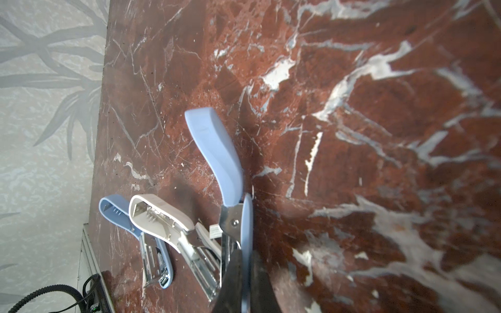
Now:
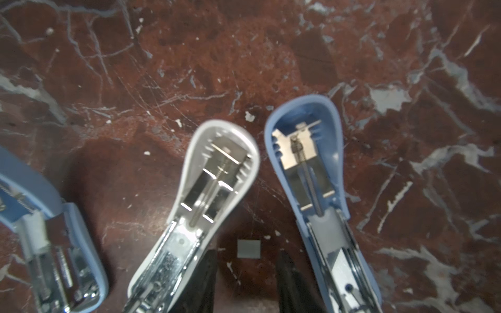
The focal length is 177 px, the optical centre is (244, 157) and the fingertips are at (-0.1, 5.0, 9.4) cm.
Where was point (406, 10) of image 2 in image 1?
[269, 3]
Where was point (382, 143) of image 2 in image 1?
[284, 112]
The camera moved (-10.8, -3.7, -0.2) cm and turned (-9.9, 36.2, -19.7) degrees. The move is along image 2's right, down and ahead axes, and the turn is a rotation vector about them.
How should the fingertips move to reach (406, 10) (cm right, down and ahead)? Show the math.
In image 1: (269, 3)
Lens distortion: small
Corrected for the turn = (269, 3) rotated by (9.9, -36.2, 19.7) degrees = (218, -62)
Disparity in x = 218 - 406 = -188 px
Pixels from centre = 218 - 244 = -26 px
Depth = (focal length * move right - pixels from centre * move ahead) / disparity = (177 * (-10.8) - (-26) * (-0.2)) / (-188) = (-1911.6 - 5.2) / (-188) = -1916.8 / (-188) = 10.2 cm
Right of the camera: about 9.4 cm
Down from the camera: about -8.0 cm
Offset = (right, down, depth) - fingertips = (9.4, -8.0, 10.2) - (-0.1, 5.0, 9.4) = (9.5, -13.0, 0.8) cm
Would closing now pinch that exact spot? no
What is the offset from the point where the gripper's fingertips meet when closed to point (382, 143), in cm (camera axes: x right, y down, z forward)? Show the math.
In image 1: (284, 112)
Lens distortion: small
Corrected for the turn = (284, 112) rotated by (9.9, -36.2, 19.7) degrees = (189, 72)
Disparity in x = 189 - 382 = -193 px
Pixels from centre = 189 - 244 = -55 px
Depth = (focal length * move right - pixels from centre * move ahead) / disparity = (177 * (-10.8) - (-55) * (-0.2)) / (-193) = (-1911.6 - 11) / (-193) = -1922.6 / (-193) = 10.0 cm
Right of the camera = (x - centre x) * depth / focal length = (382 - 244) * 10.0 / 177 = 7.8 cm
Down from the camera = (y - centre y) * depth / focal length = (143 - 157) * 10.0 / 177 = -0.8 cm
Offset = (right, down, depth) - fingertips = (7.8, -0.8, 10.0) - (-0.1, 5.0, 9.4) = (7.9, -5.8, 0.6) cm
Would closing now pinch that exact spot? no
